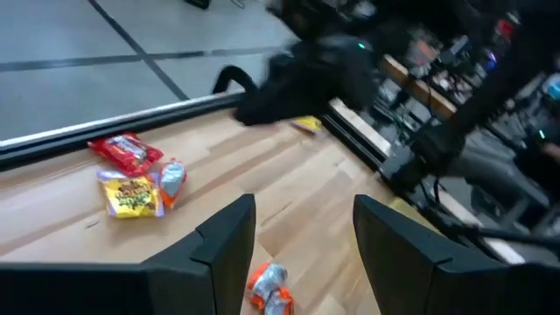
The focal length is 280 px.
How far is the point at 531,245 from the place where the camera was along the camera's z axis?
537 millimetres

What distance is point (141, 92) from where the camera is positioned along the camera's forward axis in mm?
1820

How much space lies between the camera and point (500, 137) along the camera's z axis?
1.587 metres

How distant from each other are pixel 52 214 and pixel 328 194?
1.362 ft

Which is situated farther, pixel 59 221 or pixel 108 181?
pixel 108 181

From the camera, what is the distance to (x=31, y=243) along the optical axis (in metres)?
0.283

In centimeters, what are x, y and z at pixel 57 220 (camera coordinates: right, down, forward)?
(-24.6, 6.6, 30.7)

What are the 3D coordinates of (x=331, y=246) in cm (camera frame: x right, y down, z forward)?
(8.1, 14.1, 46.2)

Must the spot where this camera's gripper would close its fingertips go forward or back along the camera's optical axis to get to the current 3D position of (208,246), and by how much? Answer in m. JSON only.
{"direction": "back", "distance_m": 0.044}

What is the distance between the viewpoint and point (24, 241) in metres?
0.282

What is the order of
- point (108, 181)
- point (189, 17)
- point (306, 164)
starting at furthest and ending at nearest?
point (189, 17) > point (306, 164) > point (108, 181)

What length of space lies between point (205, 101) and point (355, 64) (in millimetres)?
399

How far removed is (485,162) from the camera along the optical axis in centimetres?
183.8

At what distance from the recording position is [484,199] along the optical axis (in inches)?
74.90

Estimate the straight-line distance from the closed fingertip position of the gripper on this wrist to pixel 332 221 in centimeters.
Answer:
41.1

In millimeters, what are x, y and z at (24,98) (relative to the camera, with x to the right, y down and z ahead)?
(-1294, -310, 1414)

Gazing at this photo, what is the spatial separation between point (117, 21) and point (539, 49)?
2.674 m

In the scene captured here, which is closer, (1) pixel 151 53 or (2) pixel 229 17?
(1) pixel 151 53

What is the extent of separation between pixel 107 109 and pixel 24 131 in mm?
390

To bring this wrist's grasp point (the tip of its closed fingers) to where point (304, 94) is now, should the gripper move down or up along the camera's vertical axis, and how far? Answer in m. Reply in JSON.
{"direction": "up", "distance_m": 0.075}

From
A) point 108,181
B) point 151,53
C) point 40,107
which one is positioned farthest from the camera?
point 151,53

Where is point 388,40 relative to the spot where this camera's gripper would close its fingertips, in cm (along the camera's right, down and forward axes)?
(9.2, -13.3, 15.9)

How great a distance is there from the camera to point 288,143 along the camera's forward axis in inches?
23.52

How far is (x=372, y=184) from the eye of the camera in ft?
2.098

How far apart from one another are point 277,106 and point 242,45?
9.894ft

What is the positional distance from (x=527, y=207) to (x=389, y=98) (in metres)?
1.582

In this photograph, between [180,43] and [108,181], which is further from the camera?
[180,43]
